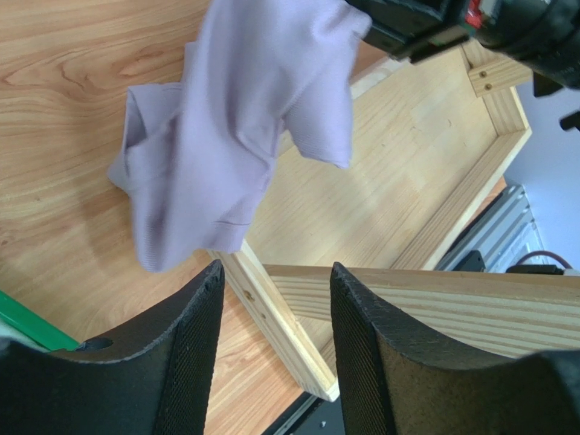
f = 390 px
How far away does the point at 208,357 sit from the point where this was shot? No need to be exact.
112 mm
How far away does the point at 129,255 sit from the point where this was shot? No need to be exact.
324 mm
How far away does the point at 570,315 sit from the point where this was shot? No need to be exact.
167 mm
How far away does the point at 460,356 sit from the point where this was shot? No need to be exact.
67 mm
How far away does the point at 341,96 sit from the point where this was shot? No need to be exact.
220 mm
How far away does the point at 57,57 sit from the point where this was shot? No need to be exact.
305 mm
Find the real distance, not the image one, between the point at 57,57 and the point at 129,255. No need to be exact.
168 mm
